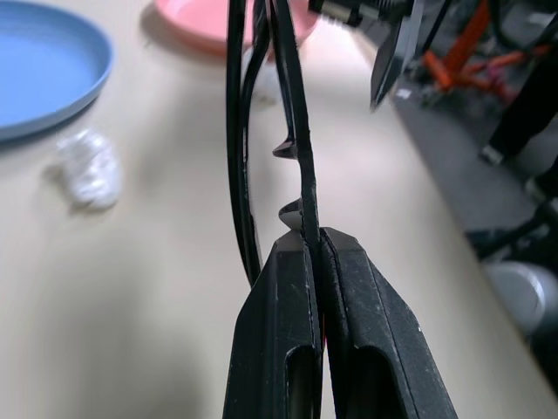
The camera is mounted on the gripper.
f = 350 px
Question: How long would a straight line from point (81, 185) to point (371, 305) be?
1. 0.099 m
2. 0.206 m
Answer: 2

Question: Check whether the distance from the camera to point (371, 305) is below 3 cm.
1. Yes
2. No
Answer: 2

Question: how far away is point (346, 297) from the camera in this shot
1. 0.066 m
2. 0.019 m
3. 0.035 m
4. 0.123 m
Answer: 1

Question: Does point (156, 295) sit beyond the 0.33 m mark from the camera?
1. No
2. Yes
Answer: 1

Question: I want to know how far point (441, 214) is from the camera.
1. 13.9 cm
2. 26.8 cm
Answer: 2

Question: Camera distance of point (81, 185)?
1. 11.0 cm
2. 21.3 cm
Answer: 2

